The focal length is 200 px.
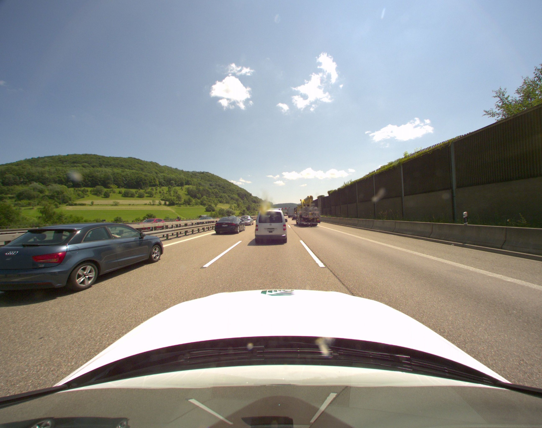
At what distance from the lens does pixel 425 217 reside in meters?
14.1

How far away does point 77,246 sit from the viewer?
4.20m

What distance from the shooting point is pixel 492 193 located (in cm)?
972

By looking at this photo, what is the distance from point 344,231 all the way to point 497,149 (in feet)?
32.6

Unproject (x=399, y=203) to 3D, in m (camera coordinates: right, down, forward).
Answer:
(10.73, -0.77, 17.42)

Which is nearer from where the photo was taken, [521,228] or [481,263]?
[481,263]

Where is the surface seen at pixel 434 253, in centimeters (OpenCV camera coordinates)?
(595, 149, 757)

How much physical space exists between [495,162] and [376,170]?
40.5 ft

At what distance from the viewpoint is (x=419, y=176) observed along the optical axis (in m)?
14.8

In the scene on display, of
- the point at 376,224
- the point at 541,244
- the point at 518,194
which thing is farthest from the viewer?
the point at 376,224

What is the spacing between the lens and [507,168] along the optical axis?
901 cm

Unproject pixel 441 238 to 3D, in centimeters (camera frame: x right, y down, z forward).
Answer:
(843, 130, 1022)

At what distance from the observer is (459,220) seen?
9916mm

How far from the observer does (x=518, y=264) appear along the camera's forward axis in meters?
5.73

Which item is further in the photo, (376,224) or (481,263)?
(376,224)

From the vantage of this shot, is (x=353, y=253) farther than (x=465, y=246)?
No

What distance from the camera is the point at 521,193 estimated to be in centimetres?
859

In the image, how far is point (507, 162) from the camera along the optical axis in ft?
29.7

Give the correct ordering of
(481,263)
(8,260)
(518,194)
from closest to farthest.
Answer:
(8,260) < (481,263) < (518,194)

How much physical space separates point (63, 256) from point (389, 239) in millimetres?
13207

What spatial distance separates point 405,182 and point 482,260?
11667mm

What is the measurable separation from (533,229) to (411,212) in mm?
9483

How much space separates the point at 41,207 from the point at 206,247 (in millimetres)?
74952
